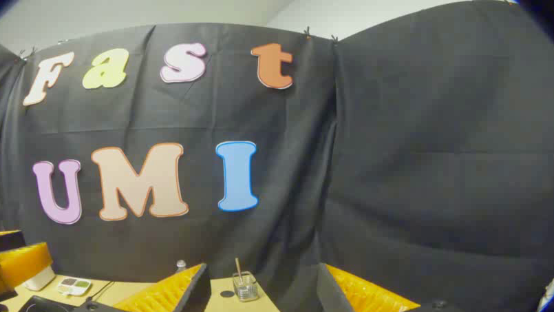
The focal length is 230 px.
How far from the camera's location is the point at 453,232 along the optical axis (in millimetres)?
458

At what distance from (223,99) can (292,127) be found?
0.328 meters

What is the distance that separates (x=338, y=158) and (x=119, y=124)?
951mm

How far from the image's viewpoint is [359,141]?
2.913 feet

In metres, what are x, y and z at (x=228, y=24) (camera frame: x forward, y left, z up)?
(0.914, 0.233, 0.760)

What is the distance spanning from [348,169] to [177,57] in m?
0.930

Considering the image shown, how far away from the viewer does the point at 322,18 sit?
133.4cm

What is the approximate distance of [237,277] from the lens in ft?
2.226

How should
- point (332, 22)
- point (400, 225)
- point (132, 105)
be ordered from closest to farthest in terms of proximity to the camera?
point (400, 225), point (132, 105), point (332, 22)

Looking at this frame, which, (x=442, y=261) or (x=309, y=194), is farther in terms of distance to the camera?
(x=309, y=194)

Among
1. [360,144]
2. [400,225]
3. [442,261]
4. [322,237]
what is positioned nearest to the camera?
[442,261]

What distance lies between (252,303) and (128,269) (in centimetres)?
53.4

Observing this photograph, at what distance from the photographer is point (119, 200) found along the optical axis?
2.191 feet

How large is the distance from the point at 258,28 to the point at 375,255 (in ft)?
4.223

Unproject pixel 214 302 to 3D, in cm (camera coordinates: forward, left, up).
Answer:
(59.1, 21.7, -57.8)

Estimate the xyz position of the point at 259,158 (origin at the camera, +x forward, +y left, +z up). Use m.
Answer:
(0.912, 0.074, -0.009)

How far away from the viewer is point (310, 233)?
98.3 cm

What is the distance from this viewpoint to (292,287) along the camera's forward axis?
3.101ft

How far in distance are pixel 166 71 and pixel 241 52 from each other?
35.4 cm

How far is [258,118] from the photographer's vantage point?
927mm

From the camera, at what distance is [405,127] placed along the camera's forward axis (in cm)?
69.4

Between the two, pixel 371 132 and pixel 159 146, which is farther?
pixel 371 132

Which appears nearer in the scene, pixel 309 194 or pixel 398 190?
pixel 398 190
